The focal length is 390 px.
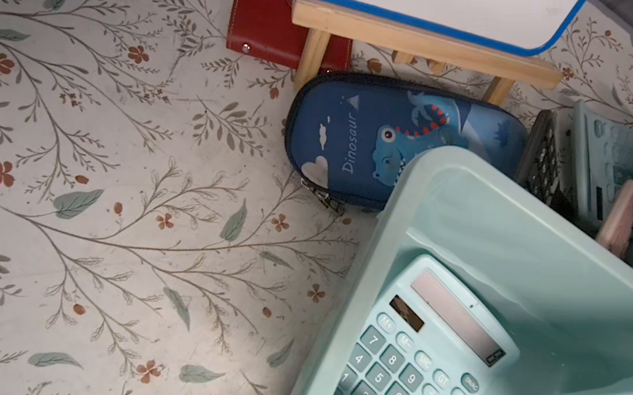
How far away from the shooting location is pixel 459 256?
0.976 ft

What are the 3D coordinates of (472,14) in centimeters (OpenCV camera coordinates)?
(11.9, -12.7, 29.6)

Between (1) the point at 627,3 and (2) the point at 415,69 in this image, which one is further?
(1) the point at 627,3

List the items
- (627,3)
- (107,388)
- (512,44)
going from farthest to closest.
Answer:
1. (627,3)
2. (512,44)
3. (107,388)

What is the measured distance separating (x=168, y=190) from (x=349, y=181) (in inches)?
5.56

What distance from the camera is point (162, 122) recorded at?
0.328 m

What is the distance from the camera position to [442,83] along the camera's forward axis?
395 mm

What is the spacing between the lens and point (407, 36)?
291 millimetres

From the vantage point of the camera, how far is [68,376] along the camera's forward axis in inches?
10.81

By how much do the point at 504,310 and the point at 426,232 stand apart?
0.102 m

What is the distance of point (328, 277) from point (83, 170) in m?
0.199

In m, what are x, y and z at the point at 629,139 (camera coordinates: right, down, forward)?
(0.353, -0.060, 0.413)

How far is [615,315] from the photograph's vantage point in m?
0.241

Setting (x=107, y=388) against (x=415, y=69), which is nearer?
(x=107, y=388)

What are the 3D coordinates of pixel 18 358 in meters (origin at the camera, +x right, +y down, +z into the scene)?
(-0.196, 0.102, 0.272)

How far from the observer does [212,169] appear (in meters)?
0.328

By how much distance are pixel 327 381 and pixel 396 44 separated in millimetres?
228

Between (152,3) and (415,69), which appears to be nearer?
(152,3)

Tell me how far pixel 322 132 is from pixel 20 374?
26.1 cm

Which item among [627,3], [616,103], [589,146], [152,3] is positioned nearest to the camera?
[152,3]

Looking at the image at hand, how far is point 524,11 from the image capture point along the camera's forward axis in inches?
11.52

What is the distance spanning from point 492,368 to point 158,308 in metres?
0.265

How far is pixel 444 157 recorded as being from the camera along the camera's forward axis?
20.7 centimetres
